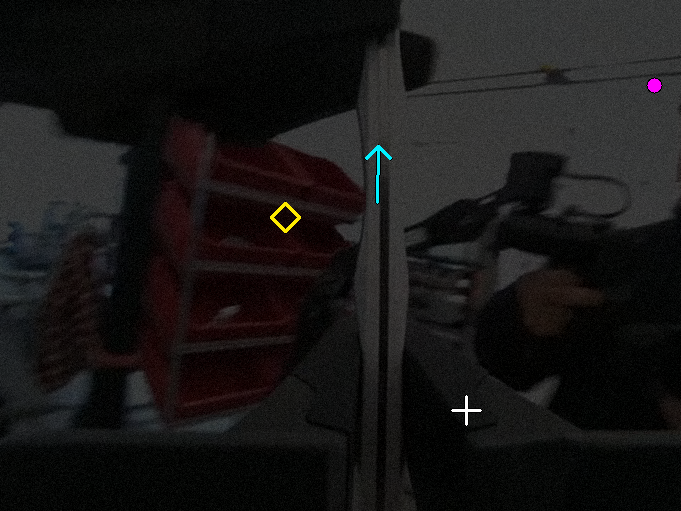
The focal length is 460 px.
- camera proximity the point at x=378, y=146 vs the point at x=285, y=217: the point at x=378, y=146
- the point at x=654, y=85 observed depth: 10 feet
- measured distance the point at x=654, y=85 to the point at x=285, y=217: 10 feet
